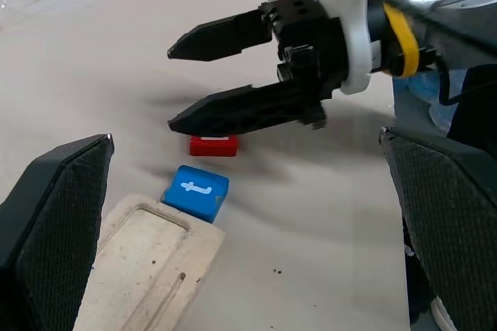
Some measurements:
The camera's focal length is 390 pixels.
What width must the gripper clear to close on the blue block seen at <197, 192> in centimeters? Reply in plain English.
About 3.0 centimeters, judging by the image.
